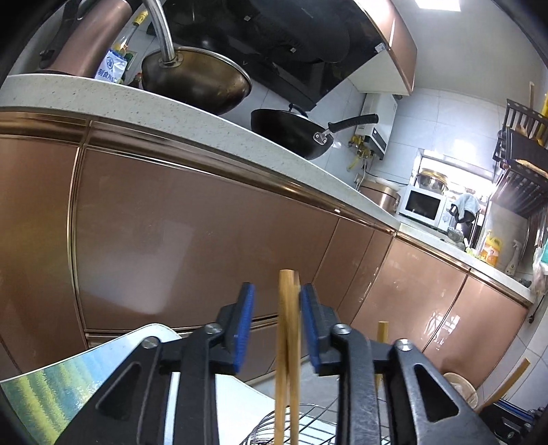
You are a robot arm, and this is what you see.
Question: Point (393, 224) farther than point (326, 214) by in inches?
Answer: 13.8

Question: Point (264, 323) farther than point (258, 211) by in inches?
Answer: 5.6

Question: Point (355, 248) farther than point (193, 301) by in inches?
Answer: 13.0

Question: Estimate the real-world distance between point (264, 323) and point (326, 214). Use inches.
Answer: 12.5

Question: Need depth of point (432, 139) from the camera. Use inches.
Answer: 48.2

